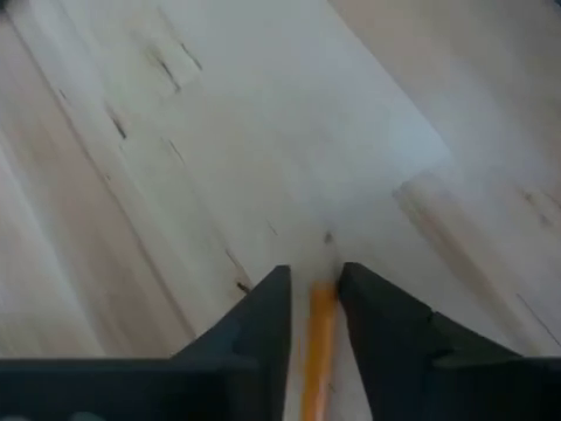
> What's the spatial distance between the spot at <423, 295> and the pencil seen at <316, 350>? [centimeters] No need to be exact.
I get 3 centimeters.
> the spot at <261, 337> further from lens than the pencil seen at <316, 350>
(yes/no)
no
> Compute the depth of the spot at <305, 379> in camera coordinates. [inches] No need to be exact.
4 inches.
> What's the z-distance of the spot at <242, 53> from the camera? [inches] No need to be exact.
Looks like 4 inches.
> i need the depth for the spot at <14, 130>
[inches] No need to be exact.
About 5 inches from the camera.
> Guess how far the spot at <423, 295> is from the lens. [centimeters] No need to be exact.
Depth: 9 centimeters.
